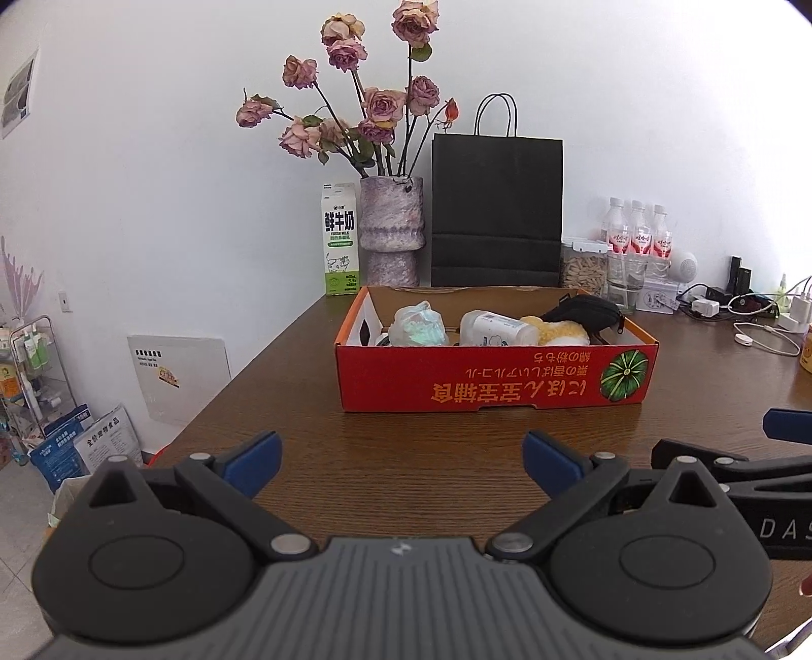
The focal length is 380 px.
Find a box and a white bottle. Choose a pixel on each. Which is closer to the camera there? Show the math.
Box: at (379, 379), depth ~ 34.6 cm
White bottle: at (480, 328), depth ~ 41.2 cm
Depths: 34.6 < 41.2
Closer to the camera: box
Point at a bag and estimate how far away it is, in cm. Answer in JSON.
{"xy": [497, 189], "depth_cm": 66.5}
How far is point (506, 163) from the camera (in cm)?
64.9
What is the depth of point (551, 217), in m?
0.655
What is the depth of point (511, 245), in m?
0.694
